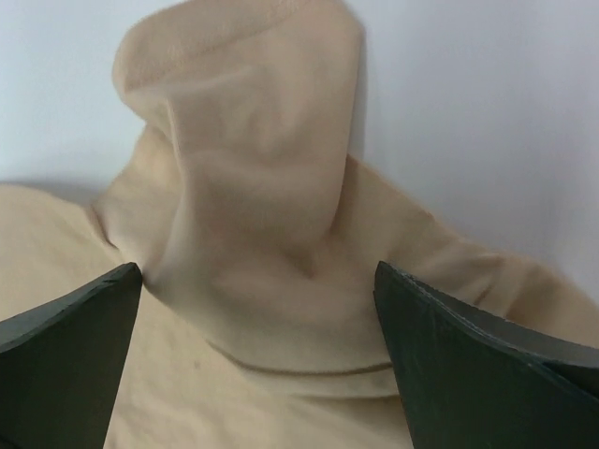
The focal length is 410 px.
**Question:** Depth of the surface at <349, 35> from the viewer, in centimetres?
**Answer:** Approximately 16.3 centimetres

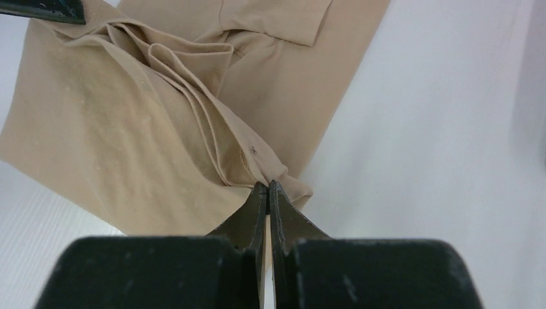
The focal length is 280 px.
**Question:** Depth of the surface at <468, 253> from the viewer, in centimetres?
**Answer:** Approximately 26.7 centimetres

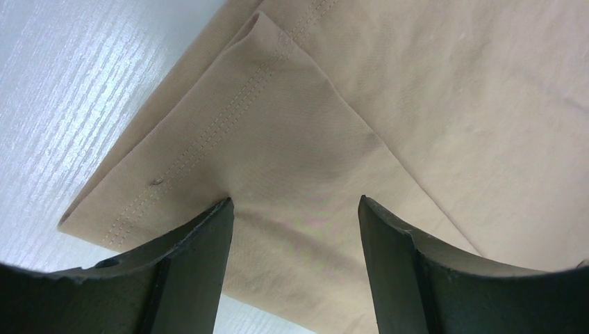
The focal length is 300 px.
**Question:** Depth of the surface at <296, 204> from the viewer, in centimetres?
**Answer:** Approximately 16.1 centimetres

